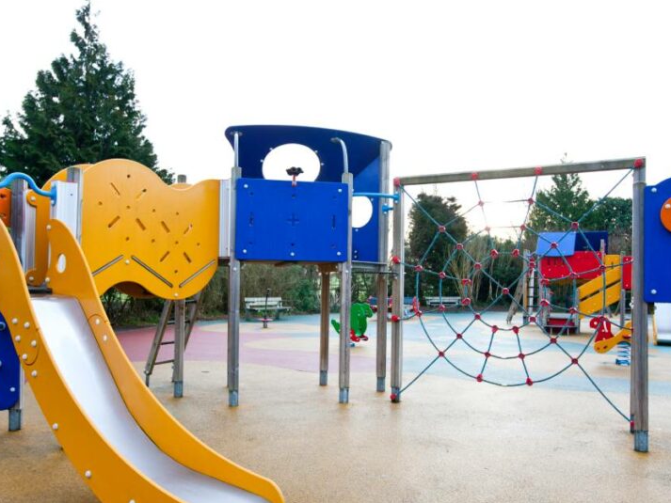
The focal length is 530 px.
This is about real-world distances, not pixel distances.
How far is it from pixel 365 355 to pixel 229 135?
5286 mm

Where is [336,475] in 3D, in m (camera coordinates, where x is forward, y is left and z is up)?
(3.35, -0.01, -1.42)

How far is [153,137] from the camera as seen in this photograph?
17.5m

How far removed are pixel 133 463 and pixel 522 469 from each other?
2.46 meters

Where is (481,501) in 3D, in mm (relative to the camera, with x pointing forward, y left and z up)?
(2944, -816, -1403)

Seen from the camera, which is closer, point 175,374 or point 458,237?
point 175,374

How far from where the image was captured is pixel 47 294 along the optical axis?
3.67 meters

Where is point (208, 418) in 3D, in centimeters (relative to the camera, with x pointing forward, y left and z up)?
(488, 117, -155)

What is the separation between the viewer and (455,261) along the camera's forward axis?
2133cm

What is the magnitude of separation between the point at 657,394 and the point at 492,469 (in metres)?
3.95

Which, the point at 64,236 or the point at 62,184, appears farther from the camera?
the point at 62,184

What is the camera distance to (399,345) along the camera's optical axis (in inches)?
228

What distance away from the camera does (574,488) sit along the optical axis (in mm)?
3169

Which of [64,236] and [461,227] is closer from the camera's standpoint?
[64,236]

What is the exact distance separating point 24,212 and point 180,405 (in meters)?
2.54

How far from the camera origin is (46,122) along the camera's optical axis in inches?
608

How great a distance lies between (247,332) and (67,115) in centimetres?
844

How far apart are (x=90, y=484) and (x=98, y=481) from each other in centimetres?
7

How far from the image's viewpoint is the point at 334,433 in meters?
4.36

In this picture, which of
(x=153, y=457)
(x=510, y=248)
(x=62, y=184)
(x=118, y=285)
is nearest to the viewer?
(x=153, y=457)

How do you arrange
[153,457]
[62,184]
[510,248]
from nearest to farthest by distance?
1. [153,457]
2. [62,184]
3. [510,248]

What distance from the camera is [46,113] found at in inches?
618

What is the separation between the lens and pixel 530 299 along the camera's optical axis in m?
15.8
